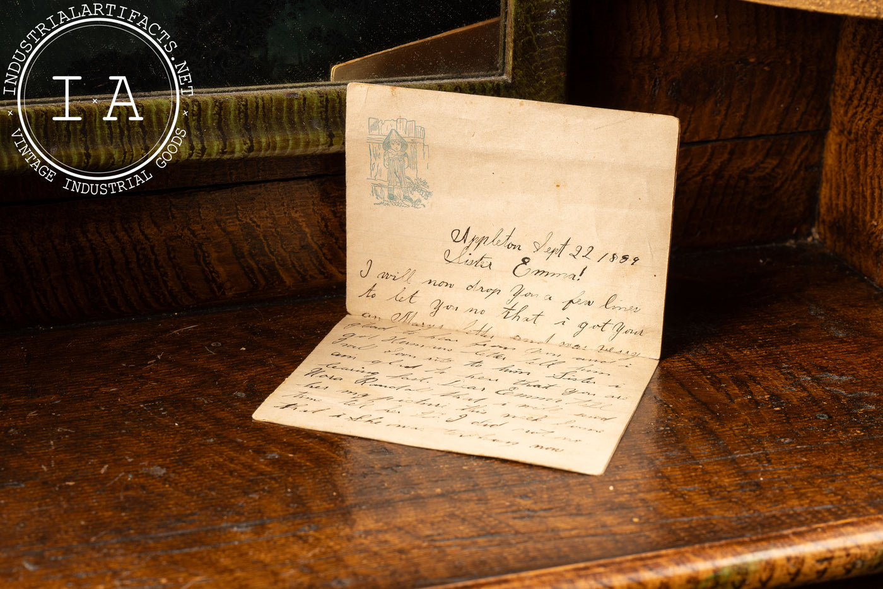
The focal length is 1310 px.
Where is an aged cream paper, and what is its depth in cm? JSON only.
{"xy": [494, 278], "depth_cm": 79.6}
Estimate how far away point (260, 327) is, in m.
0.82
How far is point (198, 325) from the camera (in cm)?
82.6
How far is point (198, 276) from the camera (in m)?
0.84
